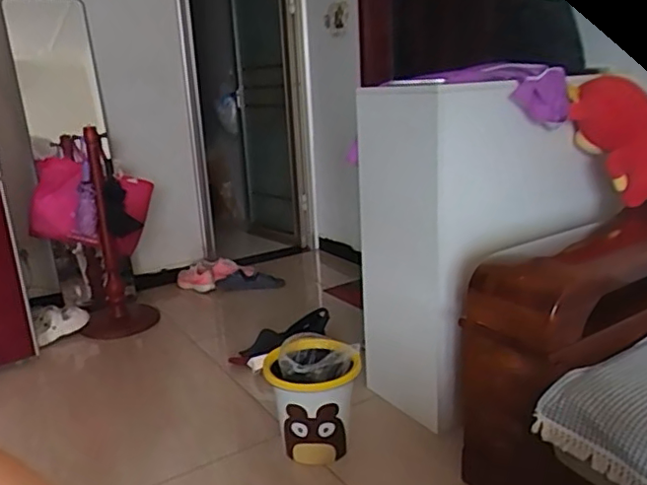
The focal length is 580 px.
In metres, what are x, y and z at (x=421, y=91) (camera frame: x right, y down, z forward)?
(0.231, -0.358, 1.376)

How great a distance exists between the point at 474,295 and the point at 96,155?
170.7 centimetres

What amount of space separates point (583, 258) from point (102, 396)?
1.83m

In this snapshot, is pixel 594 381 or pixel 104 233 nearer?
pixel 594 381

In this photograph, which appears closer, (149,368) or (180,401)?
(180,401)

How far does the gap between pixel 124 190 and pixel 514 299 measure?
5.751 feet

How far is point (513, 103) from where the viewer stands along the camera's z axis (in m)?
1.40

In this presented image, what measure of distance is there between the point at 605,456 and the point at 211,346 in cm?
152.4

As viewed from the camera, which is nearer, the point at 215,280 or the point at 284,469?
the point at 284,469

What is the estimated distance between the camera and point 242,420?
1830 mm

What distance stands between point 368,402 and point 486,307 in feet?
2.09

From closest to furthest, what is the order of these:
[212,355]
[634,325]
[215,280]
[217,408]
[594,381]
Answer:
[594,381] → [634,325] → [217,408] → [212,355] → [215,280]

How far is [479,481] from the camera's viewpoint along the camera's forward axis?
1.32m

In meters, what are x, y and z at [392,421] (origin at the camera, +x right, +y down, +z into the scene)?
(0.193, 0.507, 1.649)

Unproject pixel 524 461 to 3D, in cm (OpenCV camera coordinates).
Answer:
(40.6, 44.5, 118.4)

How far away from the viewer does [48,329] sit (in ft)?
7.68

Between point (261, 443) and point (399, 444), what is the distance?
1.308 ft

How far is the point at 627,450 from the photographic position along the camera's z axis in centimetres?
99.3

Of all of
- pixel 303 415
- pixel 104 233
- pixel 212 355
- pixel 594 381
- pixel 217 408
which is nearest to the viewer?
pixel 594 381

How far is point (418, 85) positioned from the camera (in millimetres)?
1369

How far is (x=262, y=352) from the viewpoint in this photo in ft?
6.44

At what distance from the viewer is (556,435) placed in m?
1.09

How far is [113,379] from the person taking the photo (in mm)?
2318
